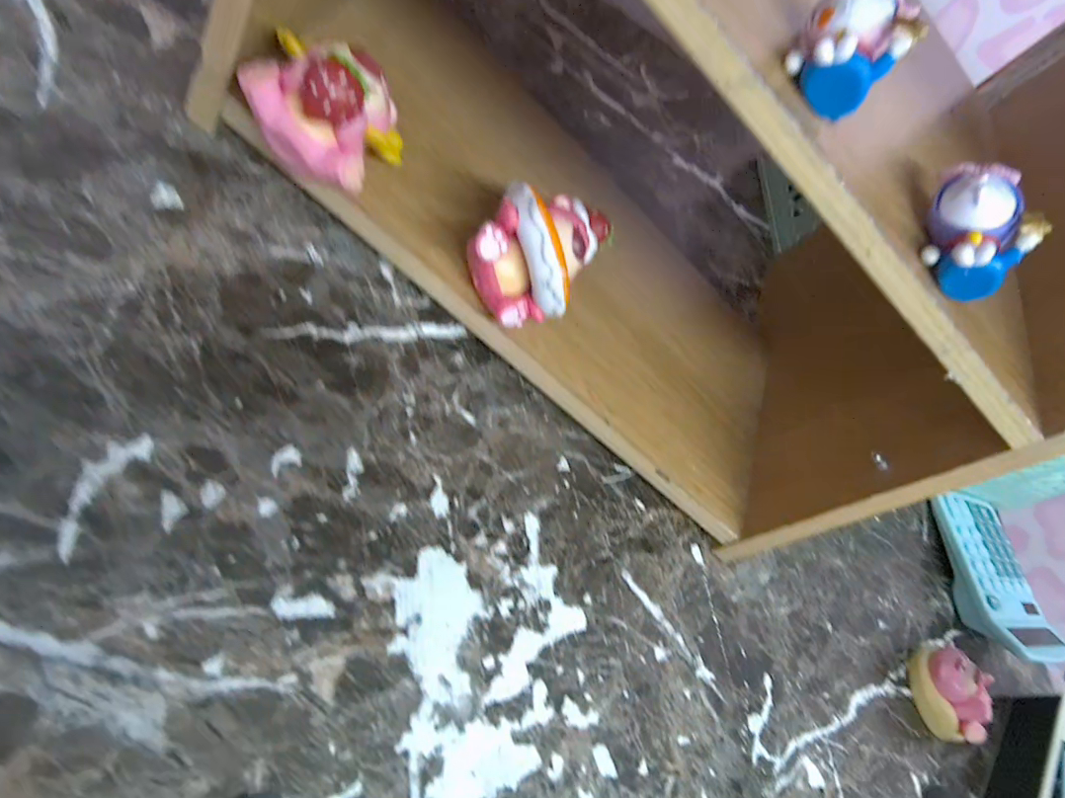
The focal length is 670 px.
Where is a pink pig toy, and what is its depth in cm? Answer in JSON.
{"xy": [947, 681], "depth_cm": 45.1}
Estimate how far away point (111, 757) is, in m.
0.188
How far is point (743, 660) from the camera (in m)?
0.366
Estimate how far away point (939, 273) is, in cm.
23.1
